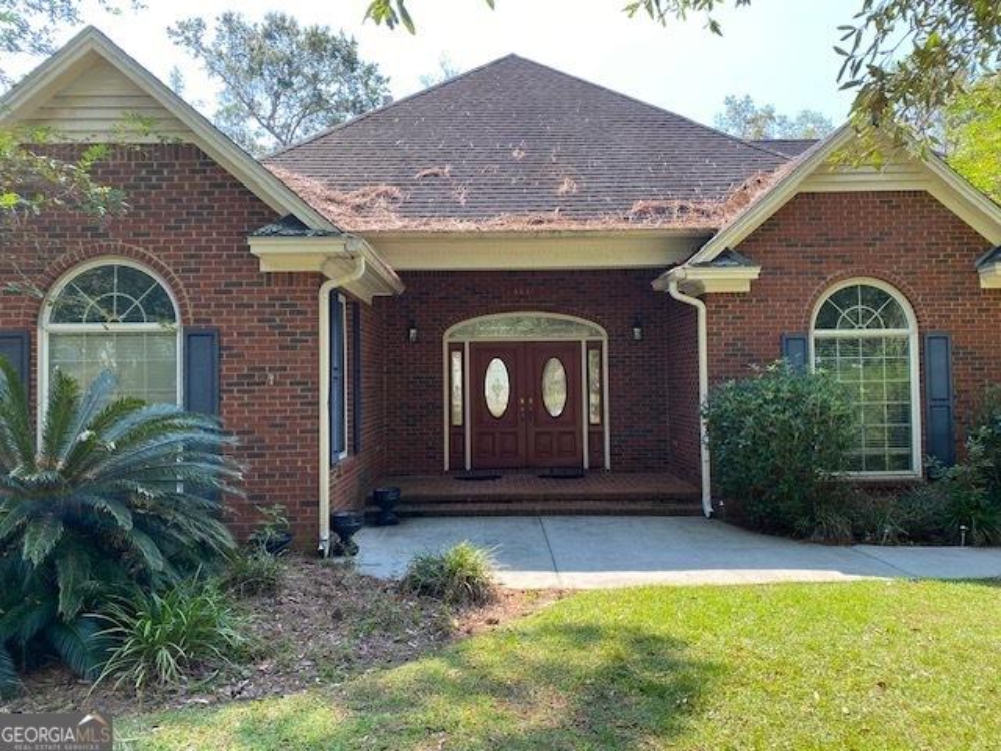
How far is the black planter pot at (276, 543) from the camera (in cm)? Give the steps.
Opposite edges: (264, 543), (291, 543)
True size ≈ 26.2 cm
Size in the image = 291 - 264 = 27 px
Focal length ≈ 720 px
Distance from the camera = focal length * true size / size in the image = 720 * 26.2 / 27 = 698.7 cm
